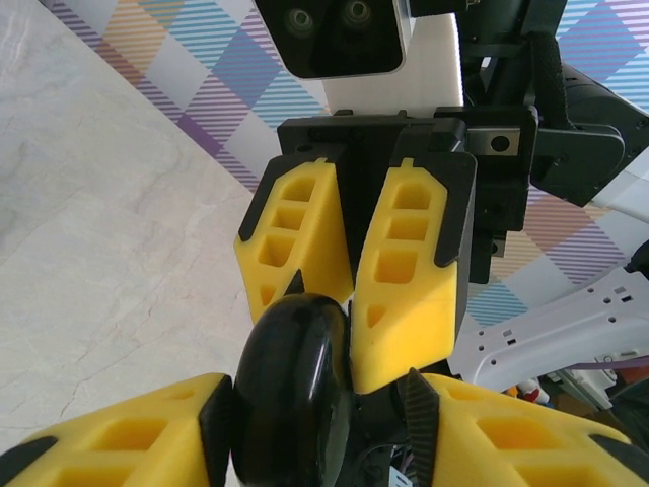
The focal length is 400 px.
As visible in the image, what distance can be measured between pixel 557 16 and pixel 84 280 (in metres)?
0.401

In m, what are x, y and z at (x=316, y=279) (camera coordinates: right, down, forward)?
(-0.001, 0.011, 0.125)

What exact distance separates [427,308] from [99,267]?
14.76 inches

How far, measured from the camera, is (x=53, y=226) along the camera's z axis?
0.379m

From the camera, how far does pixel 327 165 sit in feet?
0.435

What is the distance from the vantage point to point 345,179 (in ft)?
0.468

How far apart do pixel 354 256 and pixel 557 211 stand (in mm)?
605

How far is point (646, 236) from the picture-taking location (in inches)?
24.61

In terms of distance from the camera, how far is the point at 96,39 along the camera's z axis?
2.190ft

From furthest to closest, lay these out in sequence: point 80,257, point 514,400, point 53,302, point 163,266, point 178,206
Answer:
point 178,206 > point 163,266 > point 80,257 > point 53,302 > point 514,400

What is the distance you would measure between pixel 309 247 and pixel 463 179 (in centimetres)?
4.8

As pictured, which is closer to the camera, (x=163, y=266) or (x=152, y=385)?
(x=152, y=385)

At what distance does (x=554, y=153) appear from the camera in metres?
0.202

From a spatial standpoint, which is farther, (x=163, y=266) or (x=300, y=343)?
(x=163, y=266)

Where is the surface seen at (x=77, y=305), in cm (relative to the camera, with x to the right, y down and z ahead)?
(-21.3, 5.4, 34.8)

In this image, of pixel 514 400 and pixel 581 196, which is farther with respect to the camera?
pixel 581 196

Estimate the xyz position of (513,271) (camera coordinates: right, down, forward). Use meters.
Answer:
(0.344, 0.047, 0.701)

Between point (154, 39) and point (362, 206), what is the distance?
2.134 feet

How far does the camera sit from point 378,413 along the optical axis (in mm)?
462

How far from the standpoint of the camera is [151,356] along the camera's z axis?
0.365 m

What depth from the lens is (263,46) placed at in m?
0.621

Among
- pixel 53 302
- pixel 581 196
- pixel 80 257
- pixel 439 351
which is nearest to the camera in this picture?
pixel 439 351

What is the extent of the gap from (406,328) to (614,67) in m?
0.630
